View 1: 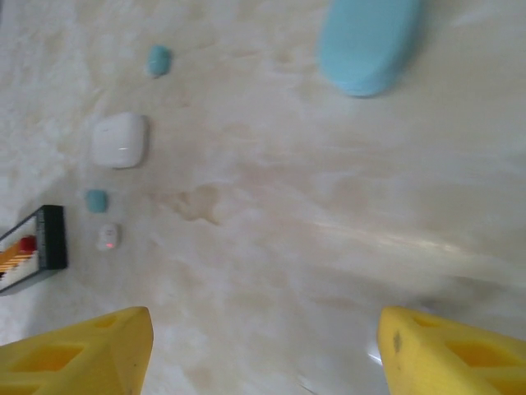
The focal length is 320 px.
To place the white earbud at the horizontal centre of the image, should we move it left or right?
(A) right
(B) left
A
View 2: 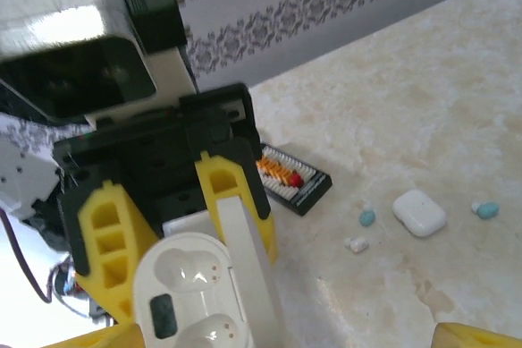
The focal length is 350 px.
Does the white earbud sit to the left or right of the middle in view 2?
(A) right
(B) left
A
